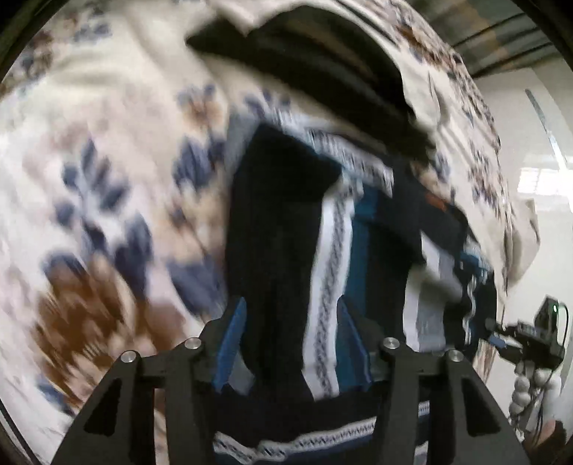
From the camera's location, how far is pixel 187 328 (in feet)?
0.429

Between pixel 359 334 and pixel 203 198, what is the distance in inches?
5.00

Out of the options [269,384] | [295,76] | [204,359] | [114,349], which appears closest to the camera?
[204,359]

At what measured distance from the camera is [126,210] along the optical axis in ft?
0.405

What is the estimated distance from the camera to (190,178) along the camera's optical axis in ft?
0.475

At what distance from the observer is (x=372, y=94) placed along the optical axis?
194mm

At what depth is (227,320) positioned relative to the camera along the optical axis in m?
0.093

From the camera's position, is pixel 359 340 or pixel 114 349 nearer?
pixel 359 340

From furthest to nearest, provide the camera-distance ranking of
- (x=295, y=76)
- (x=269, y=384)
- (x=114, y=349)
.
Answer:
(x=295, y=76) → (x=269, y=384) → (x=114, y=349)

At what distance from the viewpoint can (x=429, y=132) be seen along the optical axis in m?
0.226

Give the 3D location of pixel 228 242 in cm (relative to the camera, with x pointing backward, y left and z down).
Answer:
(-15.0, 3.9, 0.7)

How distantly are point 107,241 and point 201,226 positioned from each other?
68 mm

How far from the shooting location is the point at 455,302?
0.227 m

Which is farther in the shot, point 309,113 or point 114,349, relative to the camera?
point 309,113

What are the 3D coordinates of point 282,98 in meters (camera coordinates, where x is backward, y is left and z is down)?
(-0.190, 0.004, -0.129)

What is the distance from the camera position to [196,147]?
14.9 centimetres

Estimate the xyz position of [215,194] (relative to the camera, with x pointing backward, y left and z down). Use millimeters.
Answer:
(-151, 50, -27)

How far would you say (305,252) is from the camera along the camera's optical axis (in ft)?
0.522

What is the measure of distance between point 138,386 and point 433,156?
1.291ft

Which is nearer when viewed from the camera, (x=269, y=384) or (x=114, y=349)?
(x=114, y=349)

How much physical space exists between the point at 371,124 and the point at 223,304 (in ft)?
0.746

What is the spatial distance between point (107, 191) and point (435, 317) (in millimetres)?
346

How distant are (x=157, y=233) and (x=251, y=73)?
0.552 ft
